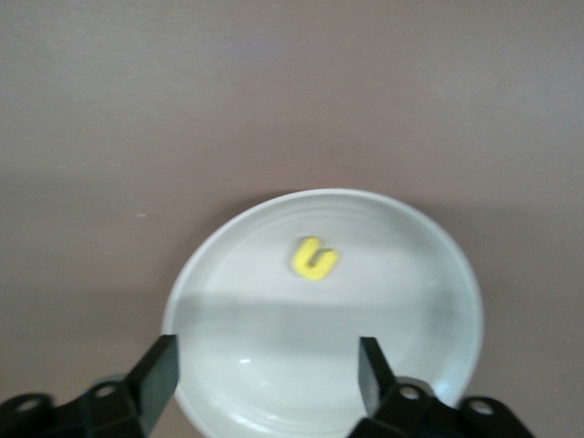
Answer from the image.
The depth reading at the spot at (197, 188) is twenty-two centimetres.
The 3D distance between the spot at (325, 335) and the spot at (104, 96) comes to twenty centimetres.
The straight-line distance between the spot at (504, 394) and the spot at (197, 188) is twenty-seven centimetres.
